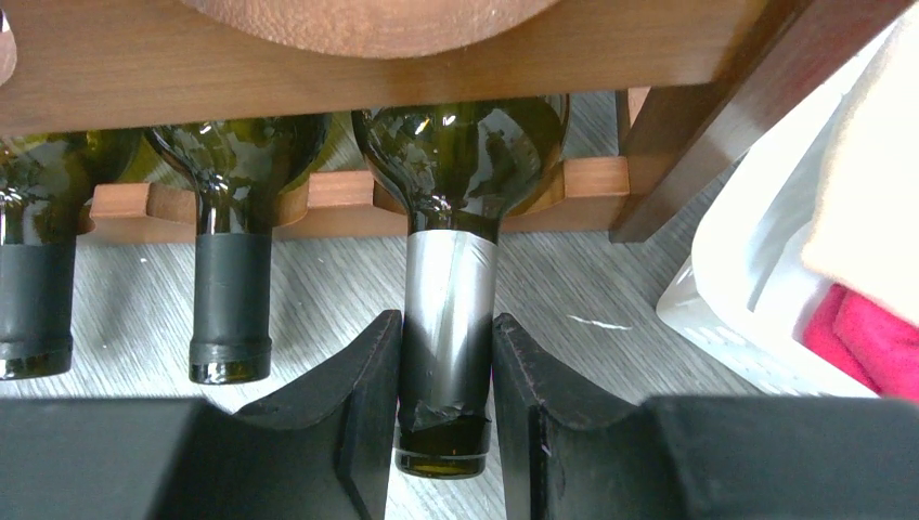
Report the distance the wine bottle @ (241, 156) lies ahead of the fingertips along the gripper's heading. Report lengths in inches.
2.5 in in the pointing direction.
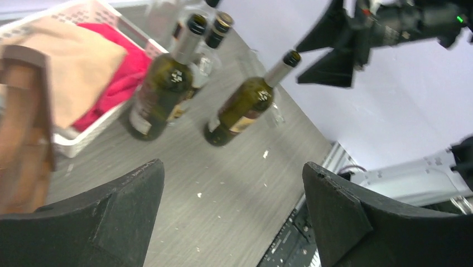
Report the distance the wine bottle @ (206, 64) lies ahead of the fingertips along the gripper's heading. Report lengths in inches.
10.9 in in the pointing direction.
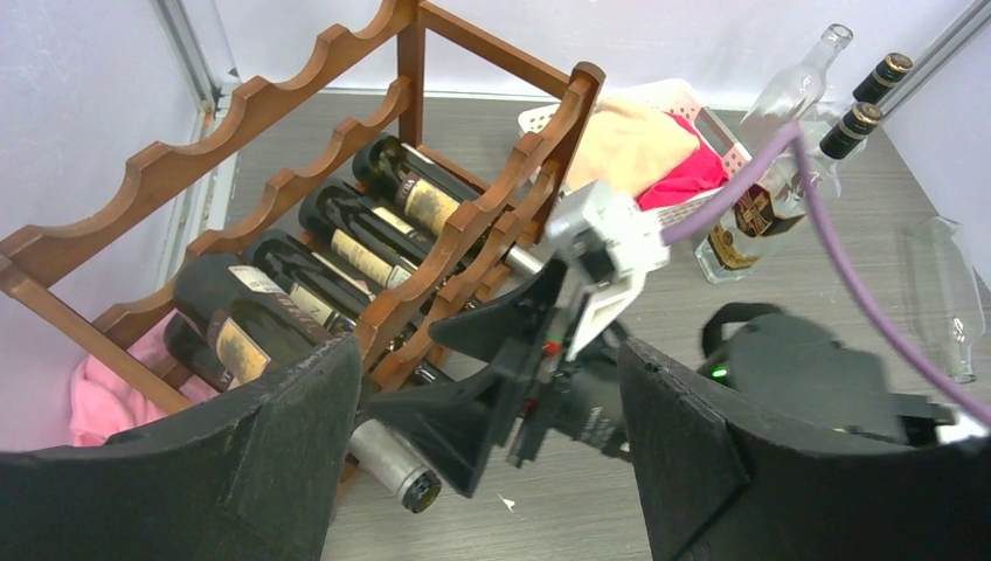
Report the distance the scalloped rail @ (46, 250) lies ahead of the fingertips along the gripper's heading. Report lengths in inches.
5.4 in in the pointing direction.
